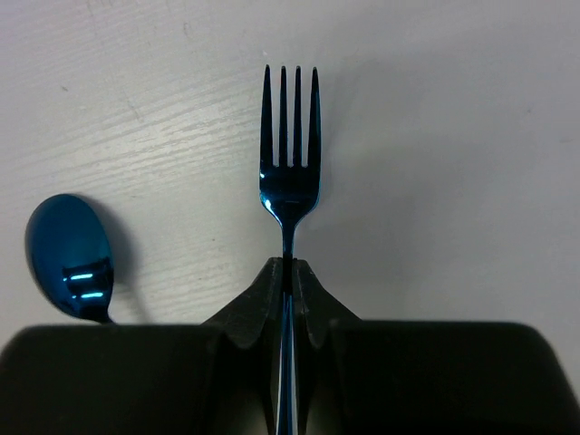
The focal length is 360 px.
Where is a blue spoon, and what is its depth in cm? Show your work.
Position in the image: (68, 258)
Opposite edges: (69, 195), (69, 314)
Span in pixels = 314 - 195 = 119 px
Real span ~ 5.2 cm
Distance from the camera = focal length * real span / span in pixels = 360 * 5.2 / 119 = 15.7 cm
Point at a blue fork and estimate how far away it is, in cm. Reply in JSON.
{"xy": [290, 173], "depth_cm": 13.8}
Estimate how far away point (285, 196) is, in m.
0.139
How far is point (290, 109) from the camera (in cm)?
14.3
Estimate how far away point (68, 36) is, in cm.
13.8
